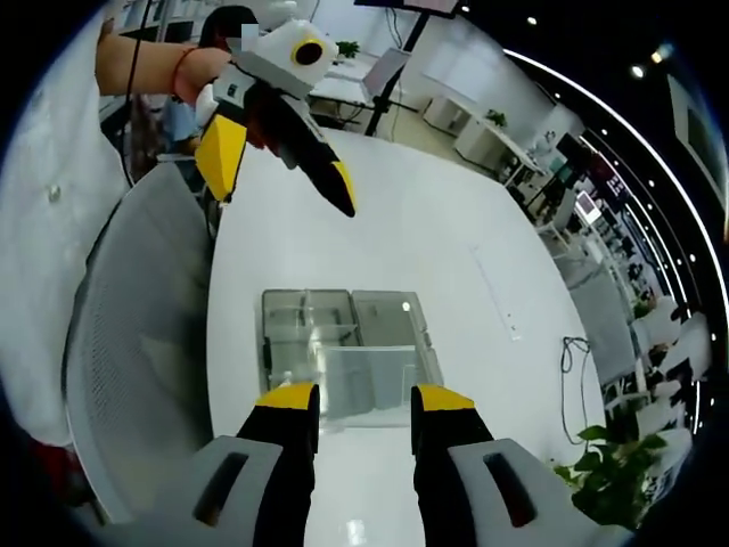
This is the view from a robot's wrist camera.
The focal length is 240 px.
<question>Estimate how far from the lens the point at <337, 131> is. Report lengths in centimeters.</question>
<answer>68.6 centimeters.</answer>
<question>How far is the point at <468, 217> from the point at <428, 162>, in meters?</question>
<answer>0.284 meters.</answer>
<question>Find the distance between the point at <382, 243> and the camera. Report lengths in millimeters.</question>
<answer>462 millimeters.</answer>
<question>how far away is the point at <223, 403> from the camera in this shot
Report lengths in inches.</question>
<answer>8.8 inches.</answer>
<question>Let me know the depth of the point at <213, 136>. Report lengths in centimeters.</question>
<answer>8.2 centimeters.</answer>
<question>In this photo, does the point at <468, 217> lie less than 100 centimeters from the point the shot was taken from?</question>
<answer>Yes.</answer>
